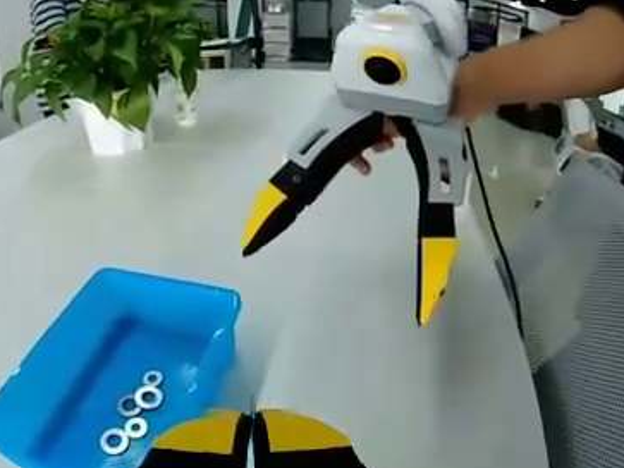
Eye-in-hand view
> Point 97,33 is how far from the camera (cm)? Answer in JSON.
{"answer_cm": 44.7}
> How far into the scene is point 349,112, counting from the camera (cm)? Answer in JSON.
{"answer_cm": 24.2}
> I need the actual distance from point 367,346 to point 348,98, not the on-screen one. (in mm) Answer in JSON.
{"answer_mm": 186}
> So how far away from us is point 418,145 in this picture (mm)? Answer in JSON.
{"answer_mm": 231}
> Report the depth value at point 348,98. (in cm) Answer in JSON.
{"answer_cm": 23.4}
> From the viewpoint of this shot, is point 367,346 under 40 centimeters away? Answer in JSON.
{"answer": true}
